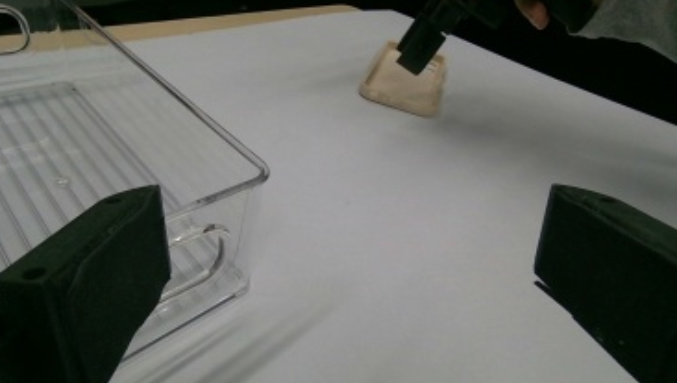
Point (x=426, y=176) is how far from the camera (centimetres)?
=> Approximately 32.1 centimetres.
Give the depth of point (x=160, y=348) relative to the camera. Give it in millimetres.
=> Close to 171 millimetres.
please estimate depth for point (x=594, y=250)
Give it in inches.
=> 3.1 inches from the camera.
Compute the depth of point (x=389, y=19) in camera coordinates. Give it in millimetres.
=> Depth: 655 millimetres.
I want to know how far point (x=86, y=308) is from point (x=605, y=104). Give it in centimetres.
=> The distance is about 63.7 centimetres.
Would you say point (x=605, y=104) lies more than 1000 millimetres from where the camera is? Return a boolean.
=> False
